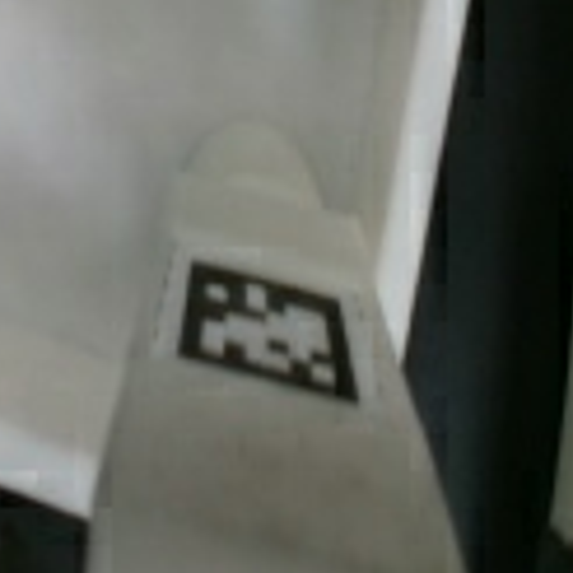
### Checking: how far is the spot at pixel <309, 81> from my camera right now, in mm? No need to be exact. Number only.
146

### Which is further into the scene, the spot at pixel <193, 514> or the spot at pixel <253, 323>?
spot at pixel <253, 323>

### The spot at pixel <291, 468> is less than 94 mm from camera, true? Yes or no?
yes

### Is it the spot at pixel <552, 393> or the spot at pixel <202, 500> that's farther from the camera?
spot at pixel <552, 393>

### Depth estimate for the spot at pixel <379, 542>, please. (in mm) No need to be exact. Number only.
63

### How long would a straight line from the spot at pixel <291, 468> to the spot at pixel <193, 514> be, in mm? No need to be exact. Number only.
11

